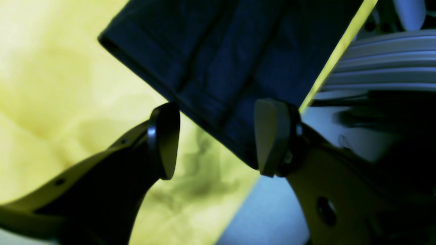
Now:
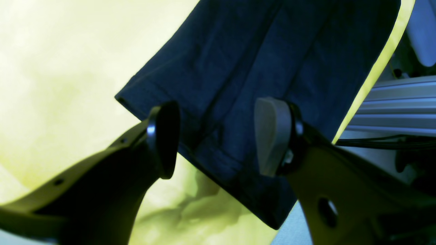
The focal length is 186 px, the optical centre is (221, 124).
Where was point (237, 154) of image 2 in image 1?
[221, 100]
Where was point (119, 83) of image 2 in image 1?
[100, 24]
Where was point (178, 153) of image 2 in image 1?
[165, 98]
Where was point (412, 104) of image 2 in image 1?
[384, 60]
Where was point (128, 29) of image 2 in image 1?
out of view
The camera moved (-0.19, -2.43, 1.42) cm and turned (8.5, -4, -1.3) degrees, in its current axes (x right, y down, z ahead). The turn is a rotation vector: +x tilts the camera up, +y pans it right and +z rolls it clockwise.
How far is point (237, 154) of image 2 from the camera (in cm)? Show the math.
Match in image 1: (221, 100)
Lens distortion: small
Without the rotation = (221, 100) rotated by (-8.5, 4, 1.3) degrees = (234, 128)
Disparity in y = 128 - 154 = -26 px
Pixels from centre = 128 - 124 = 4 px
Depth = (focal length * move down - pixels from centre * move ahead) / disparity = (186 * (-2.43) - 4 * 1.42) / (-26) = (-451.98 - 5.68) / (-26) = -457.66 / (-26) = 17.6 cm
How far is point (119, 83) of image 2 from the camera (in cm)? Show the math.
Match in image 1: (100, 24)
Lens distortion: small
Without the rotation = (100, 24) rotated by (-8.5, 4, 1.3) degrees = (126, 58)
Disparity in y = 58 - 83 = -25 px
Pixels from centre = 58 - 124 = -66 px
Depth = (focal length * move down - pixels from centre * move ahead) / disparity = (186 * (-2.43) - (-66) * 1.42) / (-25) = (-451.98 - (-93.72)) / (-25) = -358.26 / (-25) = 14.3 cm
